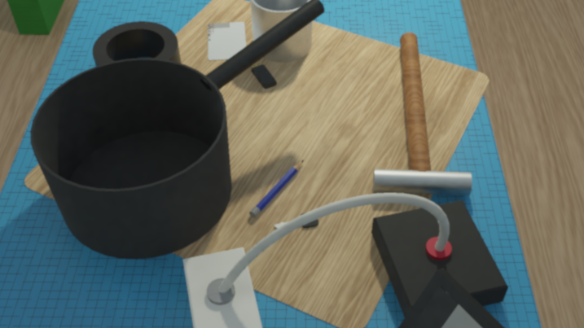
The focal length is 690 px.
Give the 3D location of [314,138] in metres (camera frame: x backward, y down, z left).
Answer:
(-0.865, -0.032, -0.029)

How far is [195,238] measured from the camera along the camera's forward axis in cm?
75.6

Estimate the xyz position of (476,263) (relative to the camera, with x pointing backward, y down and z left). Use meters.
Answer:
(-0.698, 0.101, -0.187)

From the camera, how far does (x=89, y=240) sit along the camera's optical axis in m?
0.739

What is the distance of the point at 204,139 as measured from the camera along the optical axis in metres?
0.853

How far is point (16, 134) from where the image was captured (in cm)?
174.1

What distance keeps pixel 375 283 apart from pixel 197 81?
0.299 meters

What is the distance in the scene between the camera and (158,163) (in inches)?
32.85

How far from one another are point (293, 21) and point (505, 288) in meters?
0.377

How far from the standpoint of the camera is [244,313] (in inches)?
25.86

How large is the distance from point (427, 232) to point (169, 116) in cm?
34.3

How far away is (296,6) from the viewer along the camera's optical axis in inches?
39.00

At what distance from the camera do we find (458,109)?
899 millimetres

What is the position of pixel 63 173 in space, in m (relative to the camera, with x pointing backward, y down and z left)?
(-0.802, 0.011, 0.261)

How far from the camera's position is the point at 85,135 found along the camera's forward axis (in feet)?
2.707

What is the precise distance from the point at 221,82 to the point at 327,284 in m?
0.251
